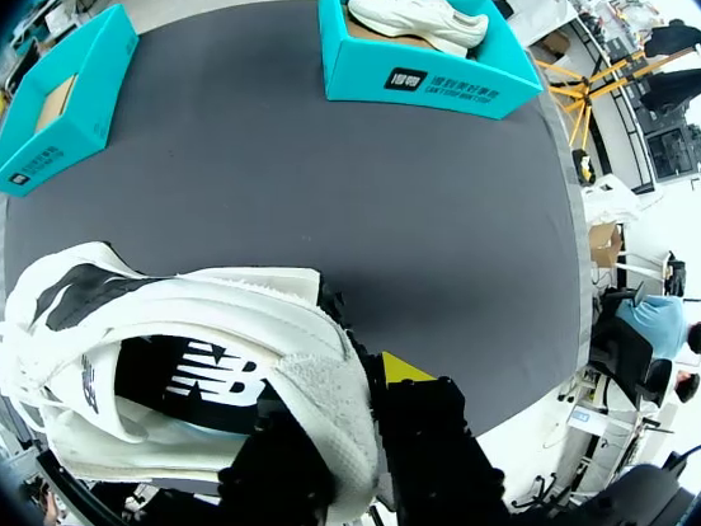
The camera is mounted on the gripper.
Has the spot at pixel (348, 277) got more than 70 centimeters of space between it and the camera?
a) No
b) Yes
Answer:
a) No
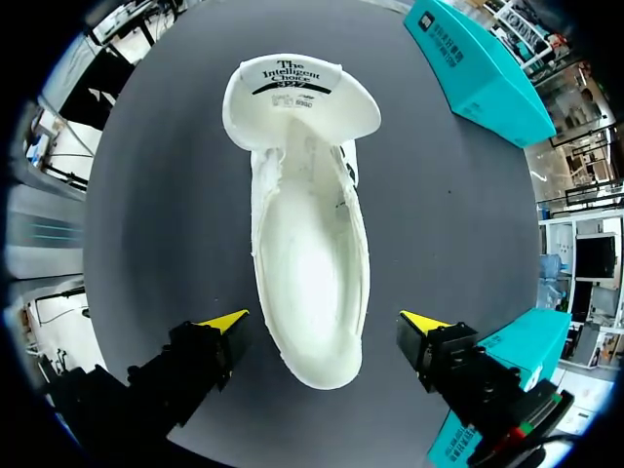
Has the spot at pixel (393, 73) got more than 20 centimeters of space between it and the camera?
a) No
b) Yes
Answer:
b) Yes
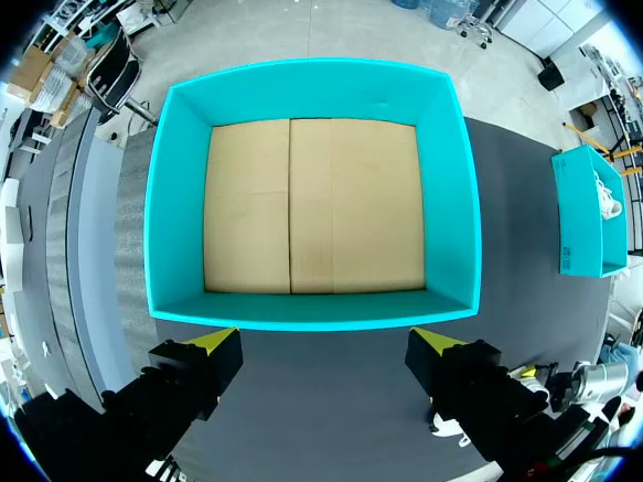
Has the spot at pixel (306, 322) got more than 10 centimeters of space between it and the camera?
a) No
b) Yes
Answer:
b) Yes
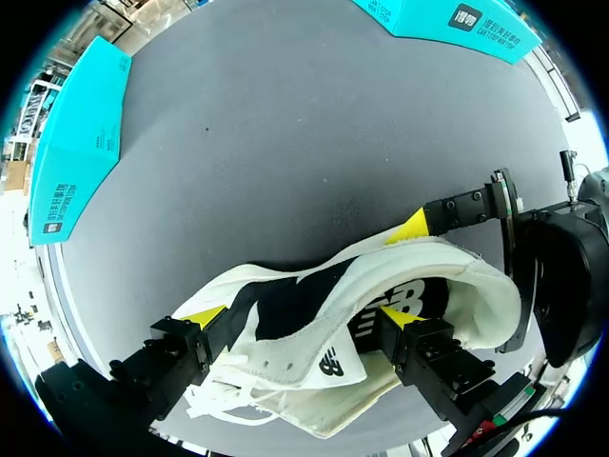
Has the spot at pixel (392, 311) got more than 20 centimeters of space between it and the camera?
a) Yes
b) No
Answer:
b) No
